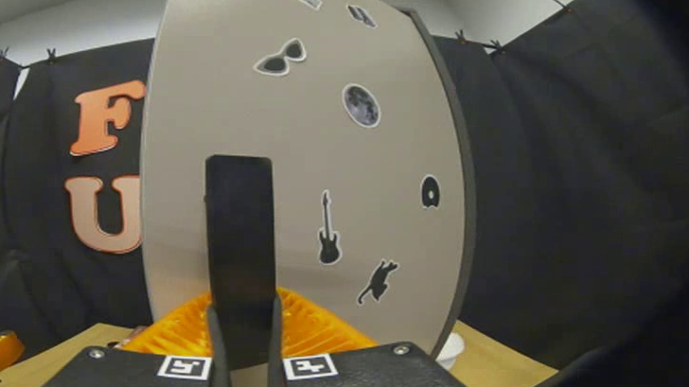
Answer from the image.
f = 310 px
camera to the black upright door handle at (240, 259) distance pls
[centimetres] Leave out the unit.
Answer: 11.7
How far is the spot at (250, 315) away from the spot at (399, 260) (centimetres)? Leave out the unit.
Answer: 10.0
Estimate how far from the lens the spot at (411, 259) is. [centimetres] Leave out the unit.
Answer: 19.0
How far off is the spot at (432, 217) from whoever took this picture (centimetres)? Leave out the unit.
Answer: 20.3
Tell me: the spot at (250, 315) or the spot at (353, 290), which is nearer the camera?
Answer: spot at (250, 315)
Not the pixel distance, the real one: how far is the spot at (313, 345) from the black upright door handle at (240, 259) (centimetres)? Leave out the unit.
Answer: 5.2
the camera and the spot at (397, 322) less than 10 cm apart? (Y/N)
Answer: N
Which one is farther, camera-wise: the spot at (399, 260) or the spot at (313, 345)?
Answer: spot at (399, 260)
